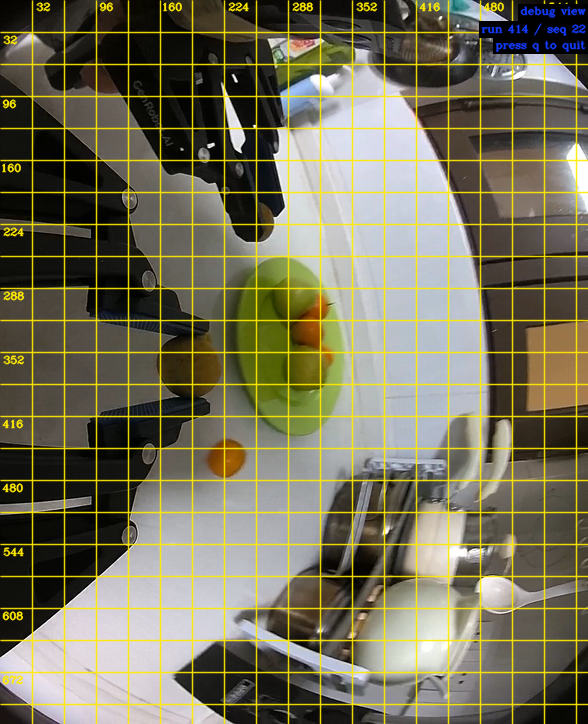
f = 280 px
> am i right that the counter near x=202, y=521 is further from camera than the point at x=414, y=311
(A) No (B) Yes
A
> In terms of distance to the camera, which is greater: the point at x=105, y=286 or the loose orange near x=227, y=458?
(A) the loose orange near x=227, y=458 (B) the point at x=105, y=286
A
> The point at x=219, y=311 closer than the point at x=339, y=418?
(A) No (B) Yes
B
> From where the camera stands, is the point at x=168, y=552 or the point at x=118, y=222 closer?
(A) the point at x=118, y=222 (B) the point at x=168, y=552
A
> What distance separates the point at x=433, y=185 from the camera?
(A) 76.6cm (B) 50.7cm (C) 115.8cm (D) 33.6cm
D
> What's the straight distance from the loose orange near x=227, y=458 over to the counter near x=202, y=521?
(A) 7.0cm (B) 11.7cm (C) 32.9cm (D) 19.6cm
A
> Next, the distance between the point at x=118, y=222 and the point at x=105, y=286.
2.1cm
